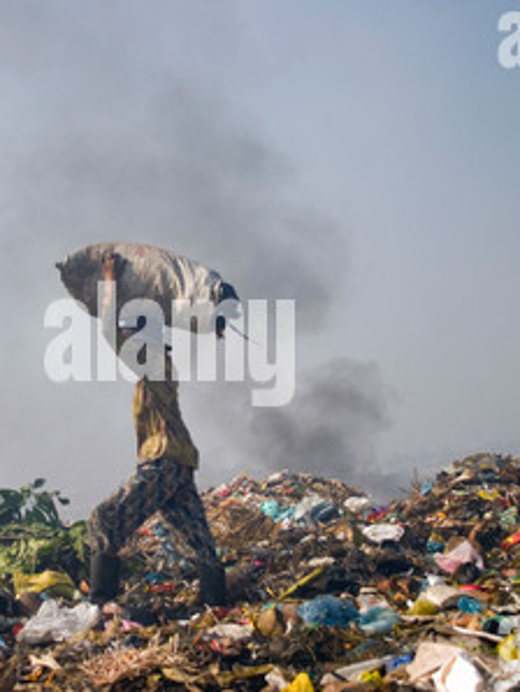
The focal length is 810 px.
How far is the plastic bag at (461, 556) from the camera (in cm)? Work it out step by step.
Edges: (434, 561), (480, 553)
True size ≈ 34.6 cm
Size in pixels = sqrt((480 - 434)^2 + (561 - 553)^2) = 47 px
Depth = focal length * true size / size in pixels = 810 * 34.6 / 47 = 596.3 cm
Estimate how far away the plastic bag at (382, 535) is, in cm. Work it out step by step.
Edges: (362, 534), (404, 533)
True size ≈ 36.6 cm
Size in pixels = sqrt((404 - 362)^2 + (534 - 533)^2) = 42 px
Depth = focal length * true size / size in pixels = 810 * 36.6 / 42 = 705.9 cm
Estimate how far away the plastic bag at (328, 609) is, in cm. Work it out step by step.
Edges: (297, 610), (358, 612)
True size ≈ 35.2 cm
Size in pixels = sqrt((358 - 297)^2 + (612 - 610)^2) = 61 px
Depth = focal length * true size / size in pixels = 810 * 35.2 / 61 = 467.4 cm
